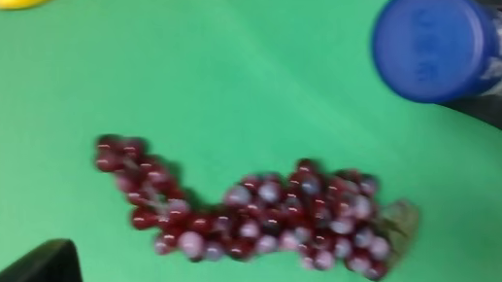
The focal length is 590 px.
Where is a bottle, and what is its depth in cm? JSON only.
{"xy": [444, 47], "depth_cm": 24.9}
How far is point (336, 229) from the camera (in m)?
0.465
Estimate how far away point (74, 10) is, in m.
0.499
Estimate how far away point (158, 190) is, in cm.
46.8
